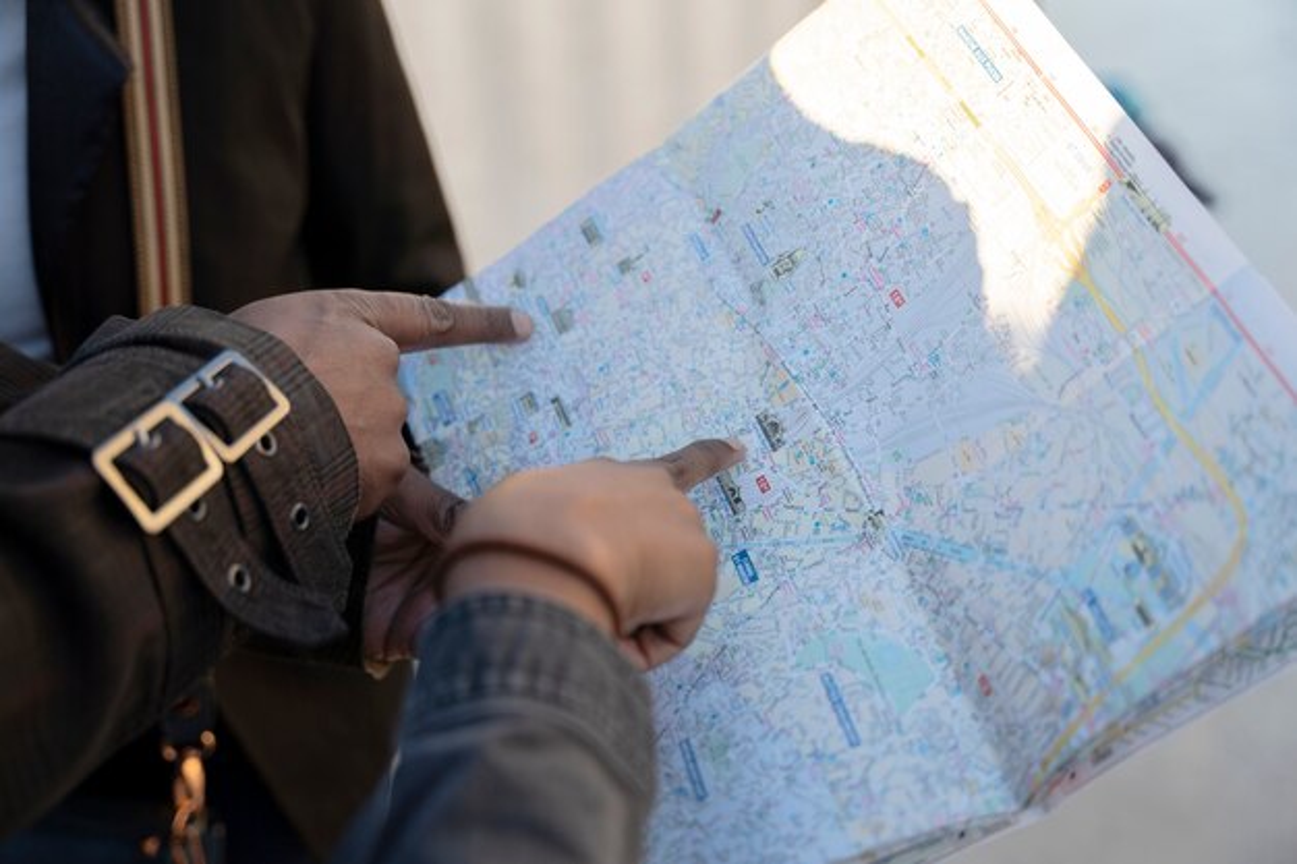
- please estimate depth for the gold buckle at column 193, row 432
- Around 26.6 in.
